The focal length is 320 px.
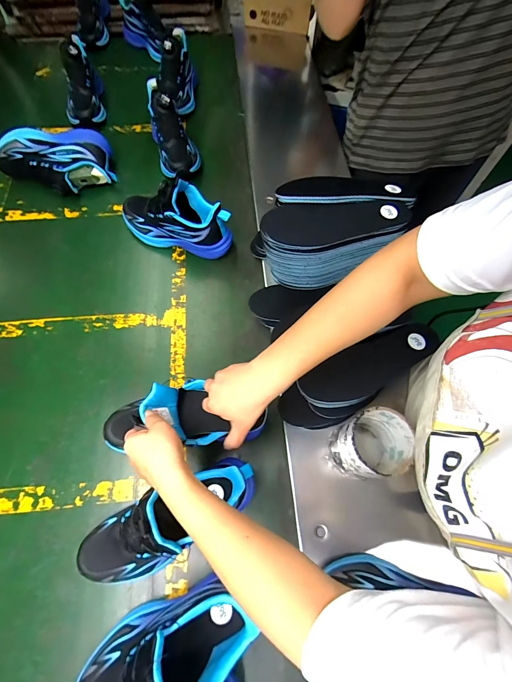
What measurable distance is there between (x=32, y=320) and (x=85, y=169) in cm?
36.2

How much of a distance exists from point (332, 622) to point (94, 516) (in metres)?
0.39

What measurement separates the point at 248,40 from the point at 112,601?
146.1 centimetres

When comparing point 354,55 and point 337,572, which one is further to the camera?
point 354,55

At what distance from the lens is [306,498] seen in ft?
2.08

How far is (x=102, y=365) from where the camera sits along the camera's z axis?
1.913ft

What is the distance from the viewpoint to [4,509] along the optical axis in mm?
481

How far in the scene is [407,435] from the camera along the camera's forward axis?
41.5 cm

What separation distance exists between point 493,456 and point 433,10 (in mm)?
723

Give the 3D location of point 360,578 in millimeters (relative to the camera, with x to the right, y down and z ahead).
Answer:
(130, 295, 396)

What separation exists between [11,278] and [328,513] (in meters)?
0.79

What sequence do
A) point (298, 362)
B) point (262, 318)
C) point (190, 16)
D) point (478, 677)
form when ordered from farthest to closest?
point (190, 16)
point (262, 318)
point (298, 362)
point (478, 677)

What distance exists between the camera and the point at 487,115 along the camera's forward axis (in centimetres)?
64.2

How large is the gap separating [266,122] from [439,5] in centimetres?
91.1

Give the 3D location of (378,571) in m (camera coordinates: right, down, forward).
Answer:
(0.156, 0.293, 0.406)

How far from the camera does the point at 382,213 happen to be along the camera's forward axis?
521mm

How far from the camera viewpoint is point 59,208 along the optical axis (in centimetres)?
72.7

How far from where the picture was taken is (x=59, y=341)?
60.1 centimetres

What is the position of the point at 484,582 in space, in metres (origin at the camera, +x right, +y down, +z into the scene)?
(0.159, 0.168, 0.222)

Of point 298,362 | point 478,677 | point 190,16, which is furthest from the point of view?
point 190,16

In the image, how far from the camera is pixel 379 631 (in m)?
0.21

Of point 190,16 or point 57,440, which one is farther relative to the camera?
point 190,16

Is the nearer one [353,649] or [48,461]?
[353,649]
